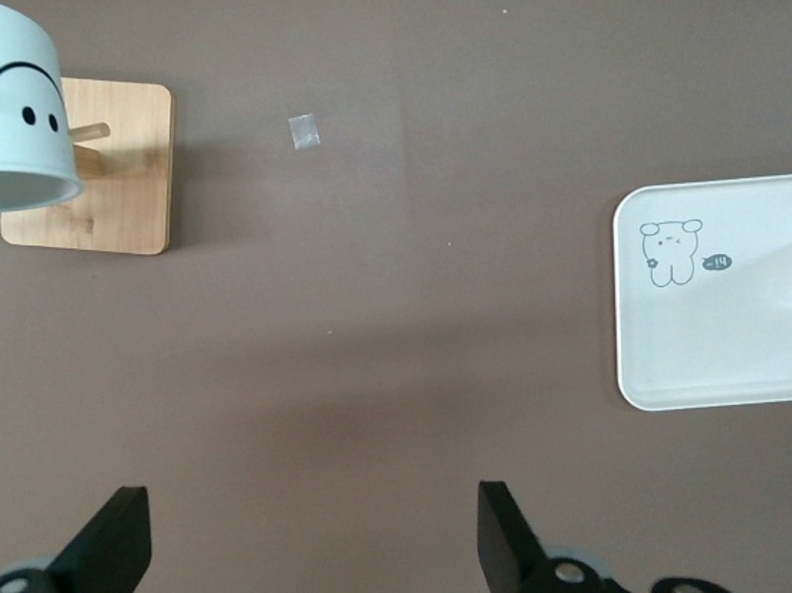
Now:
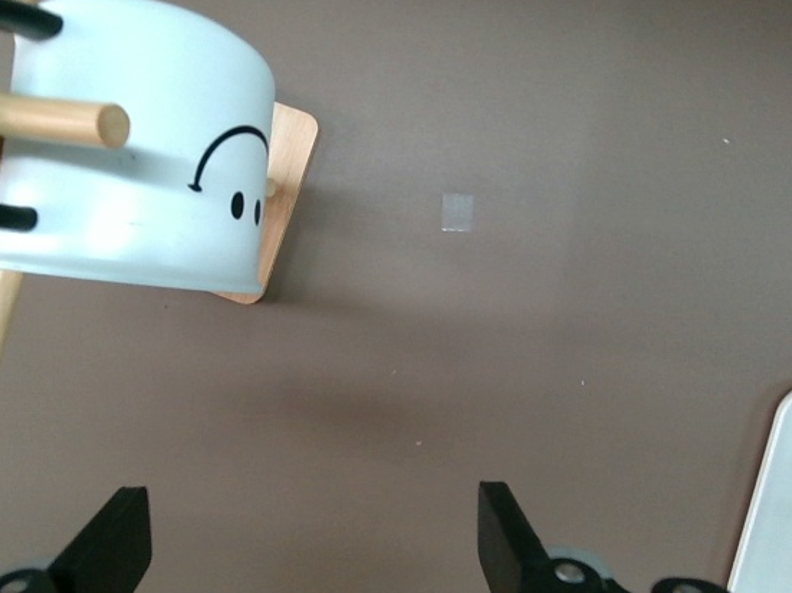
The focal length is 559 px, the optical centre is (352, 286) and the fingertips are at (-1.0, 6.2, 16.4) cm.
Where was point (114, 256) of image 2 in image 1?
out of view
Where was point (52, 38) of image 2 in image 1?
out of view
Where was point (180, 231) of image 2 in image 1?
out of view
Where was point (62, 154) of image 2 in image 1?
out of view
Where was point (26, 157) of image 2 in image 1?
out of view
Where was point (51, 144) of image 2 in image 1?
out of view
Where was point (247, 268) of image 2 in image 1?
[54, 158]
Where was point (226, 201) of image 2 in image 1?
[17, 113]
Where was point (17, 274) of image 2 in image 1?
out of view
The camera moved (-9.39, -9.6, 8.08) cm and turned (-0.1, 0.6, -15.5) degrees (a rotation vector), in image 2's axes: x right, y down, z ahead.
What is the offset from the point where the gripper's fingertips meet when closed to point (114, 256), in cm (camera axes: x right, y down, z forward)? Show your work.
In image 1: out of view, so can't triangulate
Depth by eye ≈ 16.1 cm
Right of the camera = (x - centre x) · depth / focal length = (114 - 352) · 16.1 / 559 = -6.9 cm
Down from the camera = (y - centre y) · depth / focal length = (256 - 286) · 16.1 / 559 = -0.9 cm
From the fingertips = (right, down, depth) - fingertips = (-6.9, -0.9, 16.1) - (-1.0, 6.2, 16.4) = (-5.9, -7.1, -0.3) cm
Would the fingertips close on that exact spot? no
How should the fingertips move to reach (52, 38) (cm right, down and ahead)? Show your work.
In image 1: out of view, so can't triangulate
Depth by eye ≈ 16.3 cm
Right of the camera ≈ -8.9 cm
Down from the camera ≈ -7.3 cm
From the fingertips = (right, down, depth) - fingertips = (-8.9, -7.3, 16.3) - (-1.0, 6.2, 16.4) = (-7.9, -13.5, -0.1) cm
Would the fingertips close on that exact spot? no
